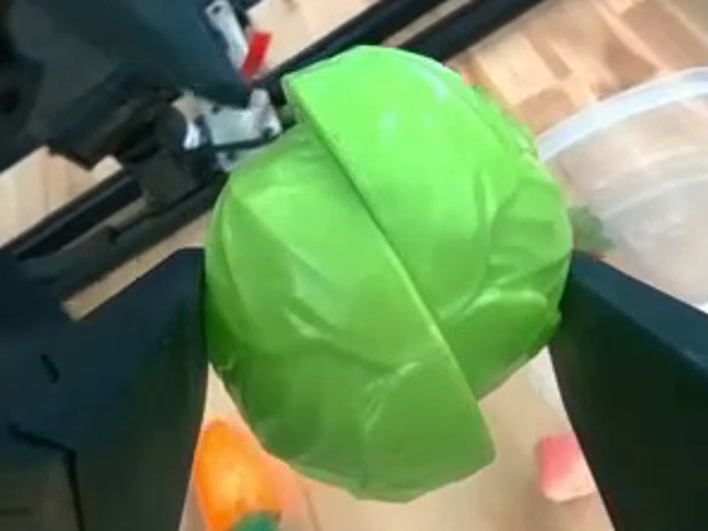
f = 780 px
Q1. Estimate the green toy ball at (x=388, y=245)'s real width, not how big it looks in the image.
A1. I'd put it at 4.2 cm.

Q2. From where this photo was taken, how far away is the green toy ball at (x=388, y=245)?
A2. Depth: 8.5 cm.

